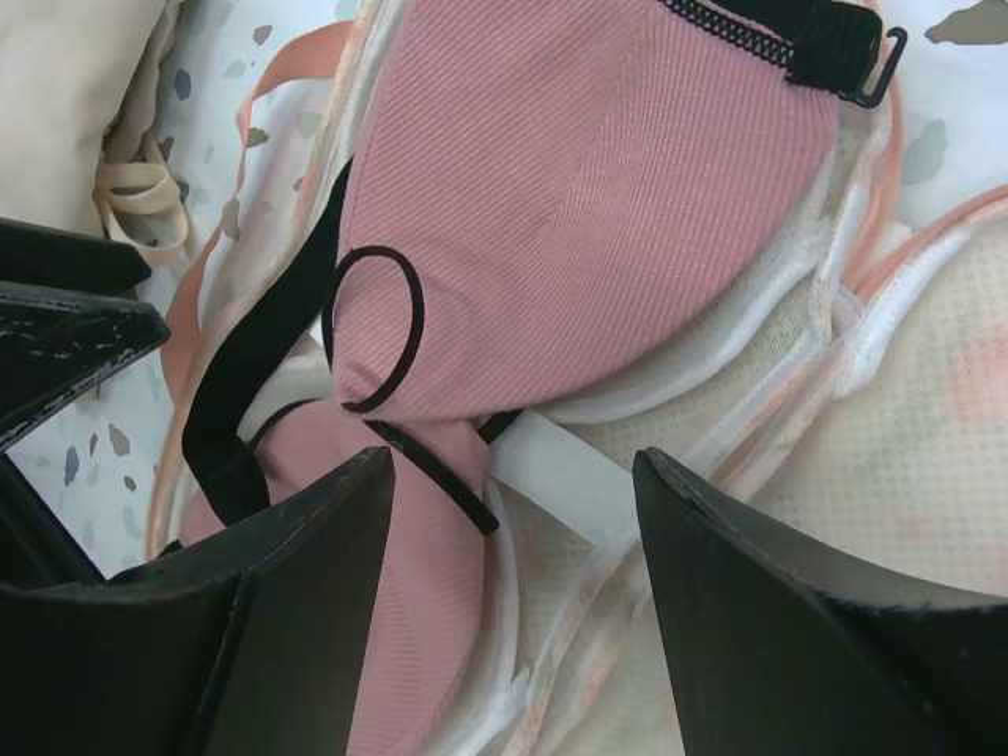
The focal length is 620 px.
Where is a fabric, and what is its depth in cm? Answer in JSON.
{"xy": [607, 153], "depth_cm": 16.0}
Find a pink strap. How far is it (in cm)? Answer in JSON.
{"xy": [312, 54], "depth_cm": 23.6}
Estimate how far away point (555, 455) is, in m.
0.17
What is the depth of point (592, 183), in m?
0.16
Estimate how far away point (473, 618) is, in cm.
16.4
